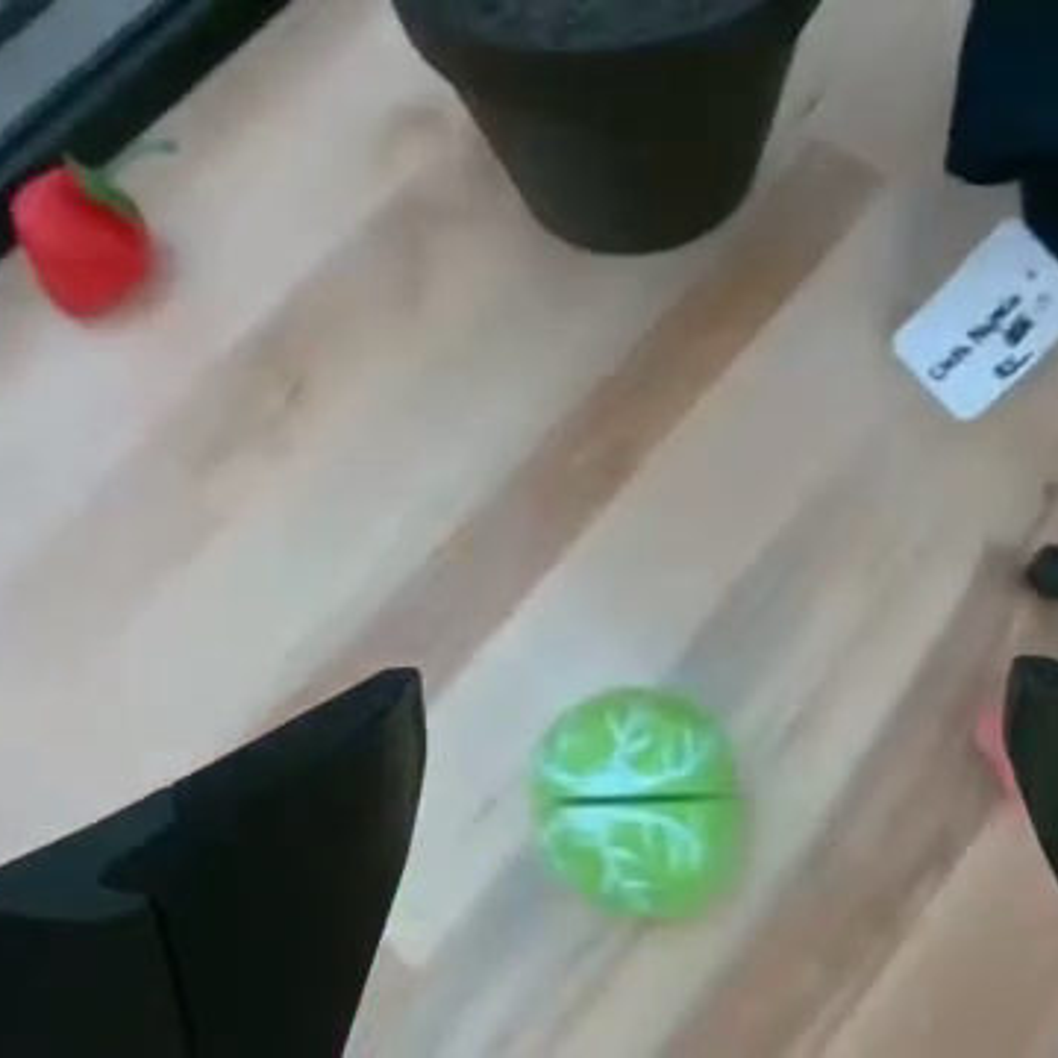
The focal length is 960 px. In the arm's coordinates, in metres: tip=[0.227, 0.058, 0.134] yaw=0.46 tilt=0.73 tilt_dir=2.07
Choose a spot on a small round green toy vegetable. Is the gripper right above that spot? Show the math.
Small round green toy vegetable: at (636, 800)
Going straight down, the gripper lands at: (692, 809)
Offset right in the image ~ -0.013 m
Offset up in the image ~ 0.002 m
Image right, in the arm's axes = (cos(yaw), sin(yaw)) = (cos(0.46), sin(0.46)) = (0.896, 0.444)
Image up, in the arm's axes = (-sin(yaw), cos(yaw)) = (-0.444, 0.896)
Move = offset right * image right + offset up * image up = -0.013 * (0.896, 0.444) + 0.002 * (-0.444, 0.896) = (-0.013, -0.004) m
Goal = tip + move = (0.227, 0.058) + (-0.013, -0.004) = (0.214, 0.054) m
Distance to move = sqrt((-0.013)**2 + (-0.004)**2) = 0.014 m
Lined up (within 0.02 m)? 0.014 < 0.02, so yes
